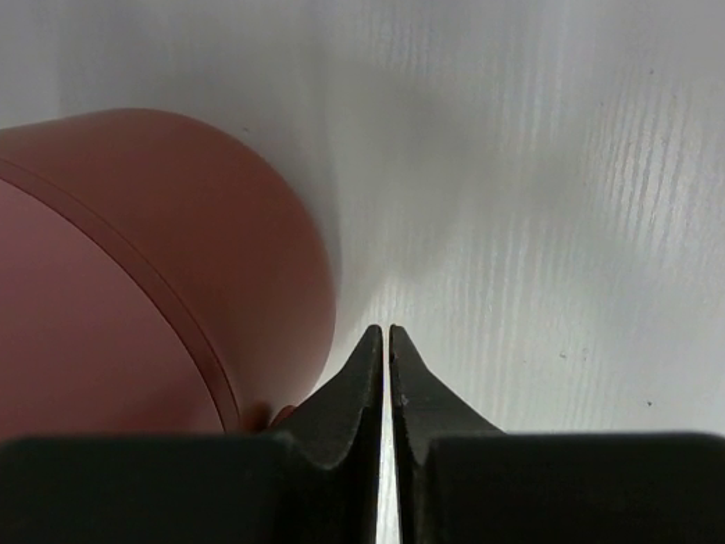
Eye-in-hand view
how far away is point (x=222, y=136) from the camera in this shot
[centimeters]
20.6 centimeters.
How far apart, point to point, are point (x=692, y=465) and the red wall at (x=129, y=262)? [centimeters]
11.4 centimeters.
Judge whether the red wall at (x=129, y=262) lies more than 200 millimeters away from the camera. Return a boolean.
False
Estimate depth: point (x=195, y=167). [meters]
0.169 meters.
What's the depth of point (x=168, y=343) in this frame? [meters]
0.122 meters.
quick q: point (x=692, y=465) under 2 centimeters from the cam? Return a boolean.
False
